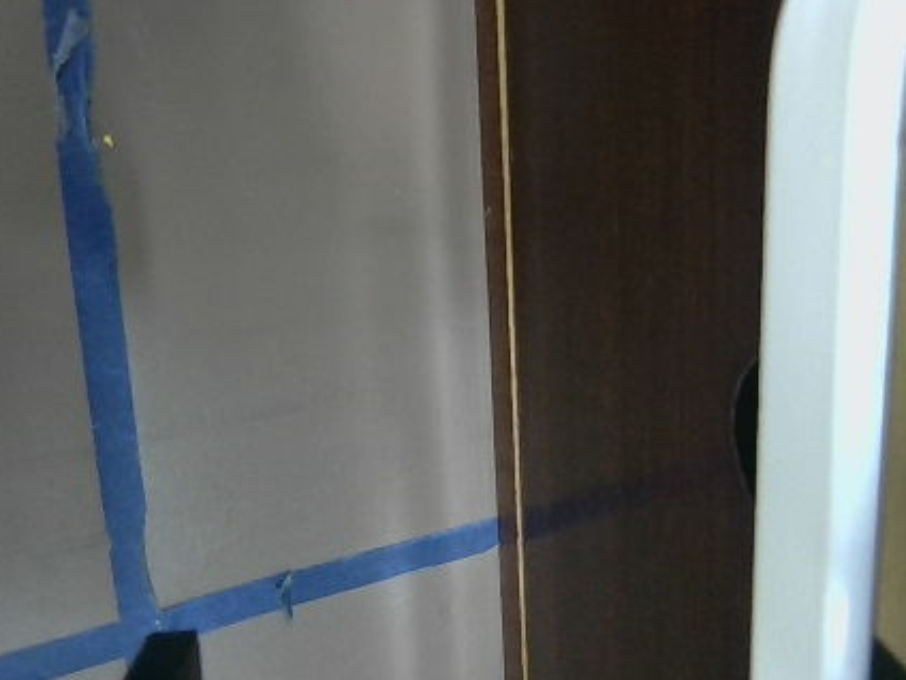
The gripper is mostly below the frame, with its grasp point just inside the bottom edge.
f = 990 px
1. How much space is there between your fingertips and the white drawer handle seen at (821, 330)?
77 mm.
